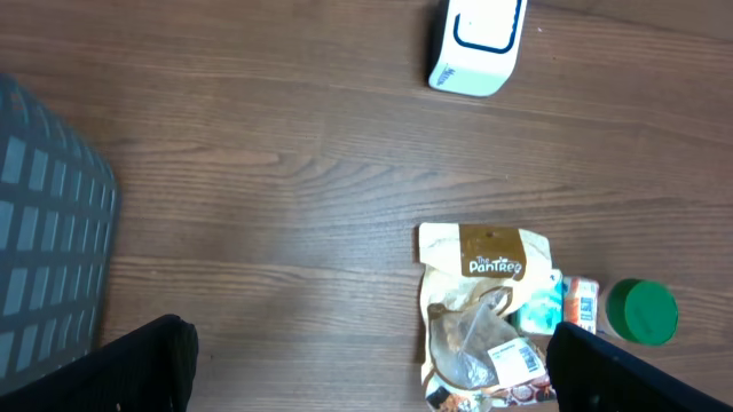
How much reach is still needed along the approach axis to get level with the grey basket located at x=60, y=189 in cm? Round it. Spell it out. Sixteen centimetres
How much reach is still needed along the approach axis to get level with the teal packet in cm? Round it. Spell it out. Twenty-five centimetres
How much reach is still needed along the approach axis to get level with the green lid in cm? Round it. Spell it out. Twenty-three centimetres
